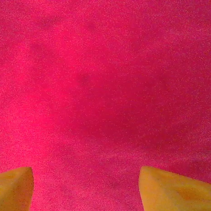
Compute the distance from the fingertips to the red fabric at (88, 91).
a. 203 mm b. 98 mm c. 23 mm d. 48 mm
Answer:
d.
